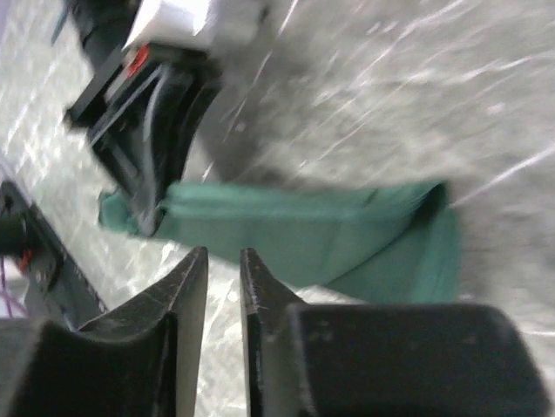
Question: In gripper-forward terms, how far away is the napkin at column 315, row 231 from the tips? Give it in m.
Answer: 0.070 m

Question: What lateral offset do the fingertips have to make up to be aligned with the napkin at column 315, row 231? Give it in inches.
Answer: right by 2.3 in

